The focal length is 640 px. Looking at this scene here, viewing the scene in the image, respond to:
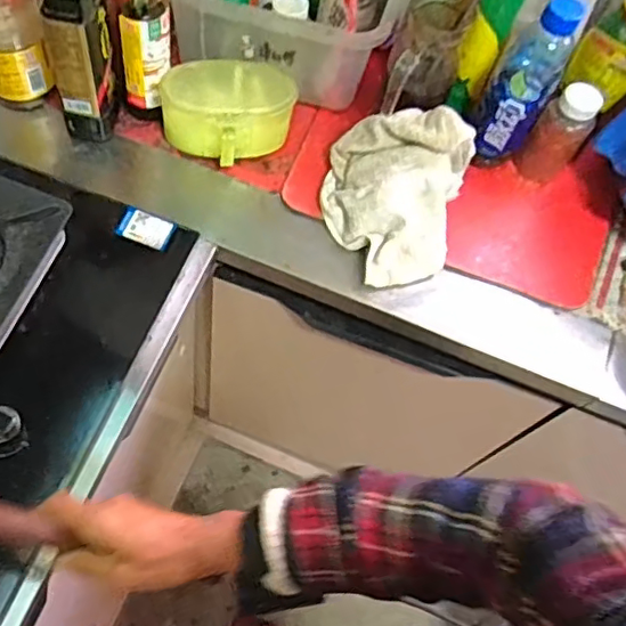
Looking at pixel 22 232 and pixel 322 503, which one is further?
pixel 22 232

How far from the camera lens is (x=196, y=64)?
82.6 centimetres

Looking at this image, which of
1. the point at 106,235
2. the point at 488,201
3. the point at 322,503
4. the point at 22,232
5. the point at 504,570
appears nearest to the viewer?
the point at 504,570

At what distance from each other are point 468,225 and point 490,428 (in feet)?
1.757

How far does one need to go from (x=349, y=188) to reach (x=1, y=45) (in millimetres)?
457

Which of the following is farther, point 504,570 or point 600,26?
point 600,26

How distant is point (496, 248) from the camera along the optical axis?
2.804ft

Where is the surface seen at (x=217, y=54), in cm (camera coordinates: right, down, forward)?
(-13.2, -32.3, 86.4)

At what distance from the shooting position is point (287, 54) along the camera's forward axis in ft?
2.797

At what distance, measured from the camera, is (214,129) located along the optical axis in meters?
0.801

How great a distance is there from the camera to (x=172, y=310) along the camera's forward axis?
0.756 metres

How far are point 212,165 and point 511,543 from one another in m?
0.627

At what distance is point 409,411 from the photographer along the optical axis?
1.312m

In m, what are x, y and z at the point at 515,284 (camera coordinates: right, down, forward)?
(0.238, -0.026, 0.838)

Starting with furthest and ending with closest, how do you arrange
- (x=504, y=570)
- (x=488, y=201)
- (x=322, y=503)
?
1. (x=488, y=201)
2. (x=322, y=503)
3. (x=504, y=570)

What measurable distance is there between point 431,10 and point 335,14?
0.393 ft

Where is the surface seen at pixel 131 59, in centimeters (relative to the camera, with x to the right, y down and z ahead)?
(-22.4, -29.7, 79.1)

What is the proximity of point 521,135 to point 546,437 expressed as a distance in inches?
24.56

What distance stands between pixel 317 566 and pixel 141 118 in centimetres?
65.7

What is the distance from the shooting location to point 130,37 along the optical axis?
0.767 m

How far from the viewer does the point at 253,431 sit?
1.385 metres

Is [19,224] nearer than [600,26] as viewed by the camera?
Yes

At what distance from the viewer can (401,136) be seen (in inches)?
32.22
